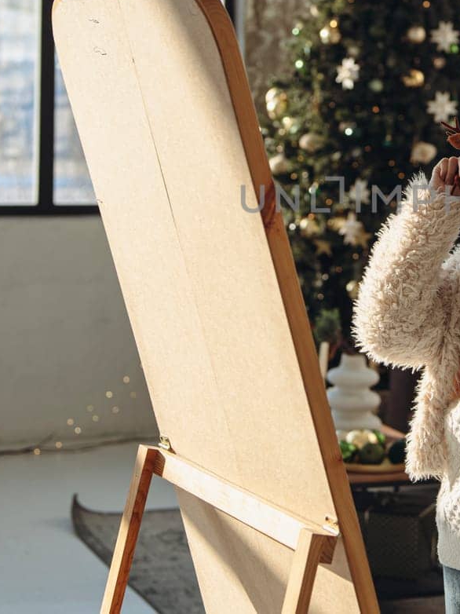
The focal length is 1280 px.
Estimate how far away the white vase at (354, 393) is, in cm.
406.2
